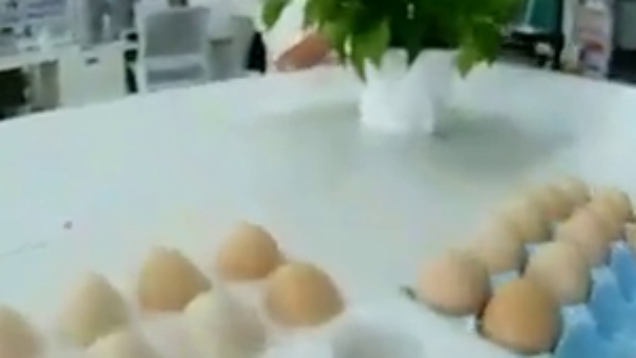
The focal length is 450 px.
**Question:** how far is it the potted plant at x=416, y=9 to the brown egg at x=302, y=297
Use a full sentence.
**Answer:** The segment joining the potted plant at x=416, y=9 and the brown egg at x=302, y=297 has a length of 407 millimeters.

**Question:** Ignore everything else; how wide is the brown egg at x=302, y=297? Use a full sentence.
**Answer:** The width of the brown egg at x=302, y=297 is 39 millimeters.

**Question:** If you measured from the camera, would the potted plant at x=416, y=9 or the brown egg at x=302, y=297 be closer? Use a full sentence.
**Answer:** Comparing how far the potted plant at x=416, y=9 and the brown egg at x=302, y=297 are from the camera, the nearer is the brown egg.

